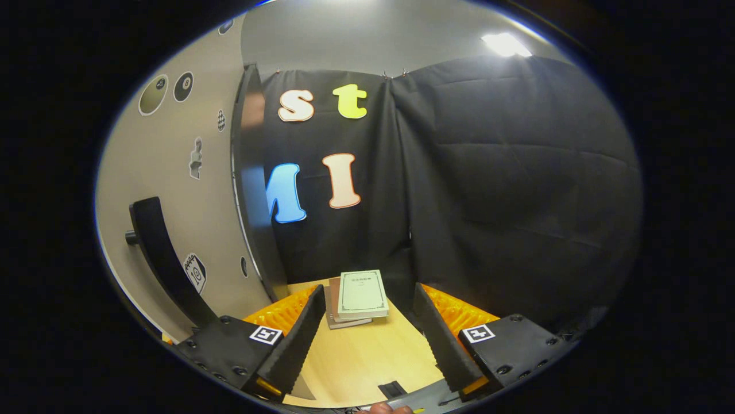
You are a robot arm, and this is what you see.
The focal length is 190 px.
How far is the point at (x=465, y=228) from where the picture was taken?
Around 31.9 cm
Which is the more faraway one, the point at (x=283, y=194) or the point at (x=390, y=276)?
The point at (x=390, y=276)
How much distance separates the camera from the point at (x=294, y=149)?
Around 33.1 cm
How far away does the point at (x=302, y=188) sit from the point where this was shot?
Around 35.2 cm
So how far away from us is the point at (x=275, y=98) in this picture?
Around 28.3 cm
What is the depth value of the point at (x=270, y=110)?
Around 28.3 cm
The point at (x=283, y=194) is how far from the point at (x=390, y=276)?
Around 33.8 cm
